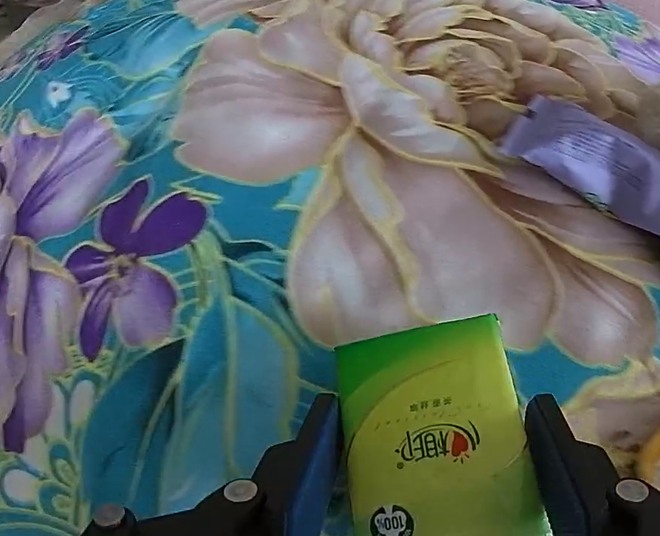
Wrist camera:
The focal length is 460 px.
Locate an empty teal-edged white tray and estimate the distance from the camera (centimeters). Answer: not visible
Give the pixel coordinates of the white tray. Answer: no white tray in view
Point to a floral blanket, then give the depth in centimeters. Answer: <137, 225>, 17.3 cm
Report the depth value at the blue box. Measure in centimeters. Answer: no blue box in view
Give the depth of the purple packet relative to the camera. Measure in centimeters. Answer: 15.1
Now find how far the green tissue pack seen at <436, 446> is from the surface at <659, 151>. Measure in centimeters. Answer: 16.6
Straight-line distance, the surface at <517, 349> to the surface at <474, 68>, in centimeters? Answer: 15.3
